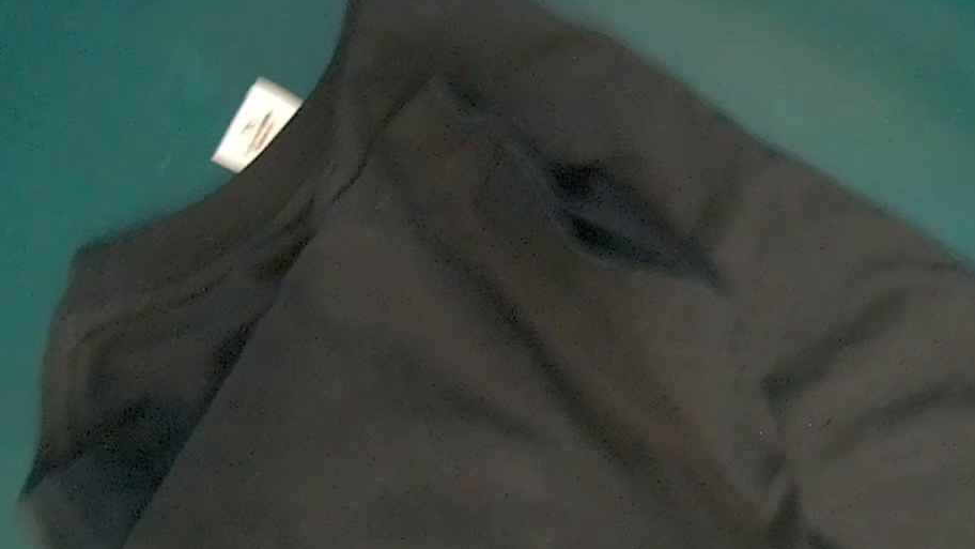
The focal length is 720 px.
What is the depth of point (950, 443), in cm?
28.6
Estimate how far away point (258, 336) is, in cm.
23.2
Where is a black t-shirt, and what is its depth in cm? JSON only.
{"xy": [536, 428], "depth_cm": 24.5}
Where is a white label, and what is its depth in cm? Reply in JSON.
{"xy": [264, 111], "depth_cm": 25.9}
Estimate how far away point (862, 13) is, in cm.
32.3
